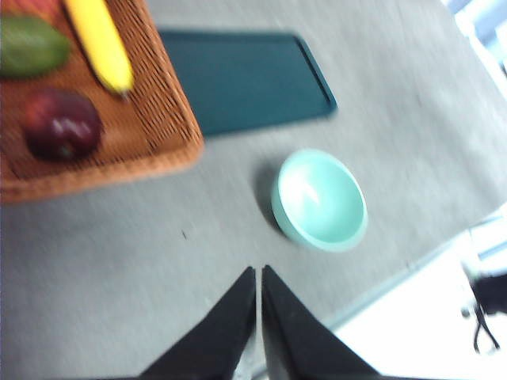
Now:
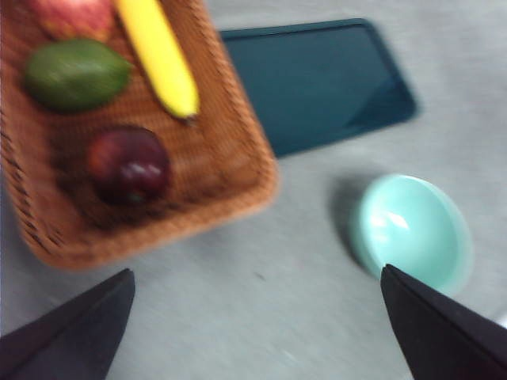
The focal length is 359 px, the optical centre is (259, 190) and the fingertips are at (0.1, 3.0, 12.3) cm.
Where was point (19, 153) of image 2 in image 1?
out of view
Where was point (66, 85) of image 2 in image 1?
[9, 52]
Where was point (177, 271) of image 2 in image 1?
[103, 226]
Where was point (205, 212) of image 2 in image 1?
[132, 165]
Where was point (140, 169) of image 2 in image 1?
[72, 124]
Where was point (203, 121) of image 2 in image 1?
[138, 98]
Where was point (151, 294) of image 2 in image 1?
[75, 243]
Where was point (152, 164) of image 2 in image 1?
[84, 122]
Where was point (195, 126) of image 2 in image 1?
[130, 102]
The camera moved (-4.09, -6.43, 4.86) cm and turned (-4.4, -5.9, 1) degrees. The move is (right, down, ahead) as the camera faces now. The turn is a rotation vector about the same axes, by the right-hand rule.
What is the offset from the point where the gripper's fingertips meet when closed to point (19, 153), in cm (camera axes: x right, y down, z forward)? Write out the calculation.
In image 1: out of view, so can't triangulate
Estimated depth ≈ 25.3 cm
Right of the camera = (x − centre x) × depth ÷ focal length = (19 − 259) × 25.3 ÷ 359 = -16.9 cm
Down from the camera = (y − centre y) × depth ÷ focal length = (153 − 190) × 25.3 ÷ 359 = -2.6 cm
Offset = (right, down, depth) − fingertips = (-16.9, -2.6, 25.3) − (0.1, 3.0, 12.3) = (-17.0, -5.6, 13.0) cm
Between the fingers? no
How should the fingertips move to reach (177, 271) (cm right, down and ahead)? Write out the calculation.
In image 1: (103, 226)
Lens distortion: small
Without the rotation = (103, 226) rotated by (4.4, 5.9, -1) degrees = (146, 200)
Shift in y = 200 − 271 = -71 px
Pixels from centre = 200 − 190 = 10 px
Depth = (focal length × move down − pixels from centre × move ahead) ÷ shift = (359 × (-6.43) − 10 × 4.86) ÷ (-71) = (-2308.37 − 48.6) ÷ (-71) = -2356.97 ÷ (-71) = 33.2 cm
Right of the camera = (x − centre x) × depth ÷ focal length = (177 − 259) × 33.2 ÷ 359 = -7.6 cm
Down from the camera = (y − centre y) × depth ÷ focal length = (271 − 190) × 33.2 ÷ 359 = 7.5 cm
Offset = (right, down, depth) − fingertips = (-7.6, 7.5, 33.2) − (0.1, 3.0, 12.3) = (-7.7, 4.5, 20.9) cm
Between the fingers? no
